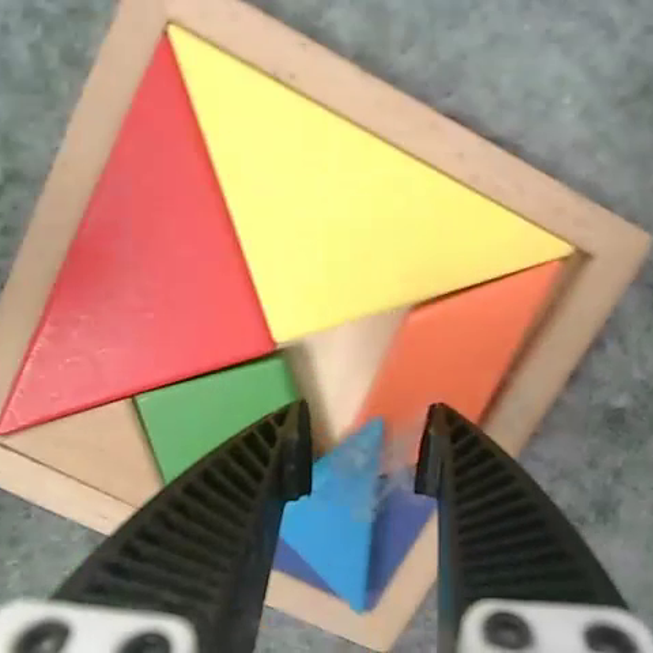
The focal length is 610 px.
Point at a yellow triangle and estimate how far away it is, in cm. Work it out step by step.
Location: (354, 230)
Edges: (268, 321), (372, 135)
Size in pixels = √((372 − 268)² + (321 − 135)²) = 213 px
Real size ≈ 4.7 cm
Distance = focal length × real size ÷ size in pixels = 610 × 4.7 ÷ 213 = 13.5 cm
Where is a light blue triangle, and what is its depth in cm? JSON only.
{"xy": [327, 524], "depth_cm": 14.9}
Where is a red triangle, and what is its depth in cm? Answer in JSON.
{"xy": [154, 306], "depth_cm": 13.8}
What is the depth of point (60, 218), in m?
0.135
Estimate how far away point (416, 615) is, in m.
0.165
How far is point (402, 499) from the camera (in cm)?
14.9
